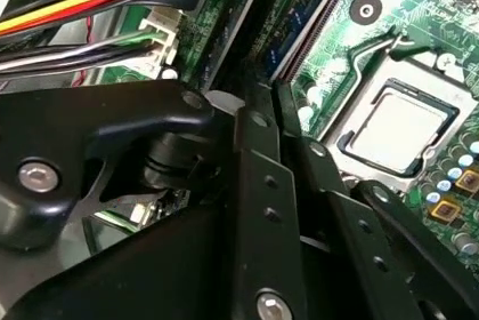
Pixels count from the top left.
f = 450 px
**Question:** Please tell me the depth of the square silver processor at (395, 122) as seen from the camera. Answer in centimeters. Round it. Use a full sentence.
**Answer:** From where the picture was taken, the square silver processor at (395, 122) is about 19 cm away.

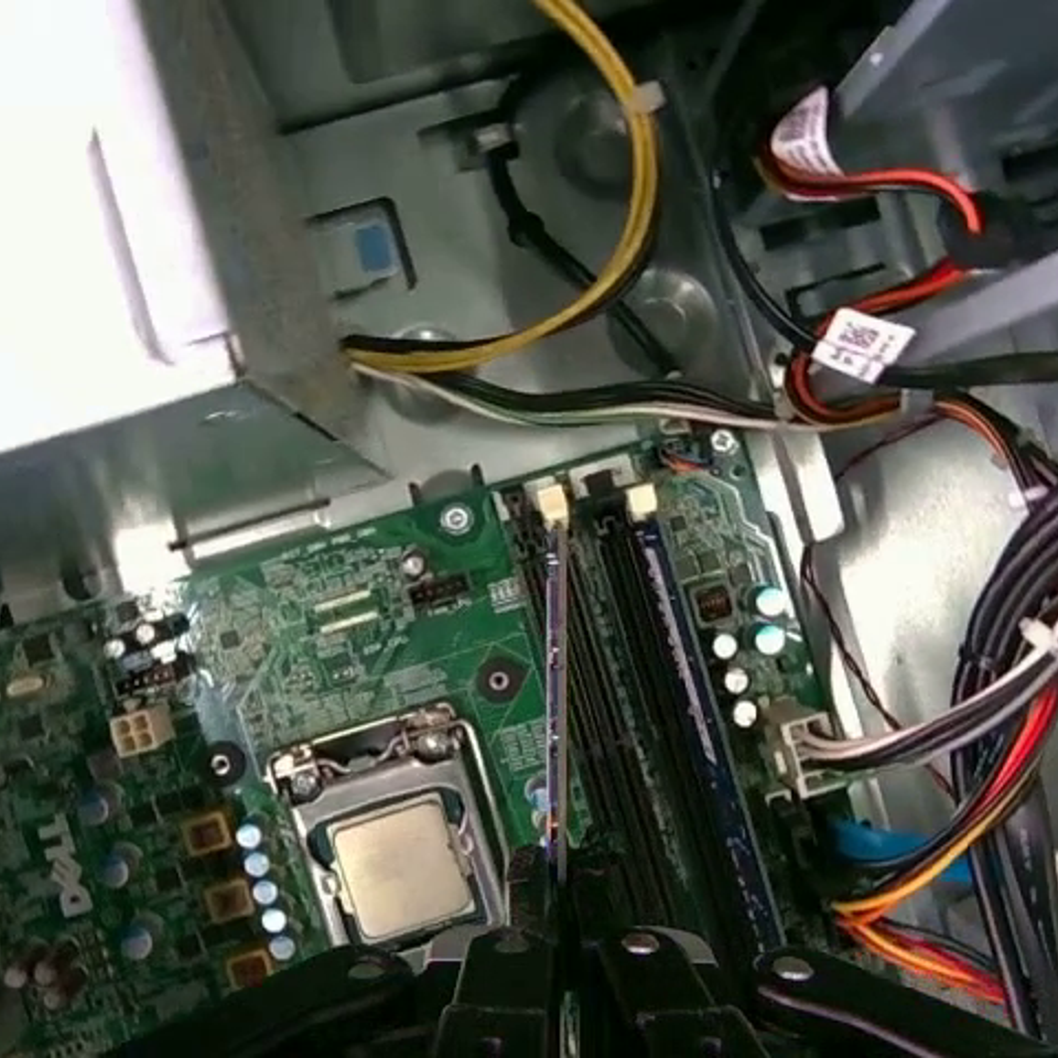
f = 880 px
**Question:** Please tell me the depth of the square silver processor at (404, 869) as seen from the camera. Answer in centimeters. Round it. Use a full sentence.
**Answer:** From where the picture was taken, the square silver processor at (404, 869) is about 22 cm away.

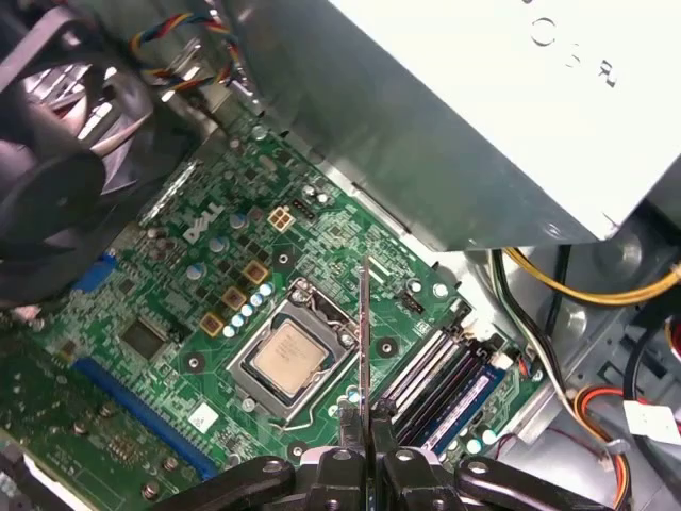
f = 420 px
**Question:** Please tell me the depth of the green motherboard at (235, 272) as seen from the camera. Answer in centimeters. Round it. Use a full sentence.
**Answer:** From where the picture was taken, the green motherboard at (235, 272) is about 23 cm away.

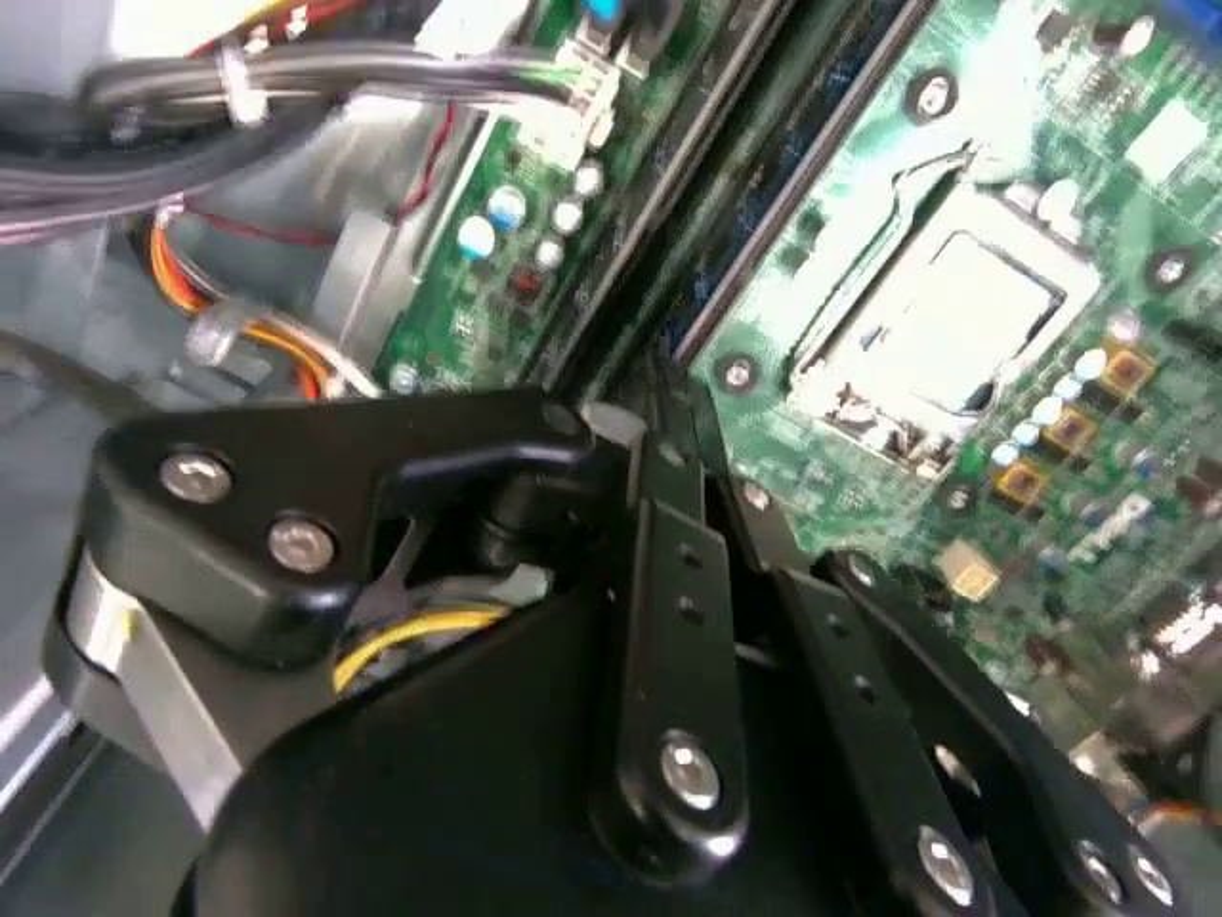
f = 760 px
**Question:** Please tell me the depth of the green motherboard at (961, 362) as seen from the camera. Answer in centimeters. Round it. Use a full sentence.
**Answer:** From where the picture was taken, the green motherboard at (961, 362) is about 19 cm away.

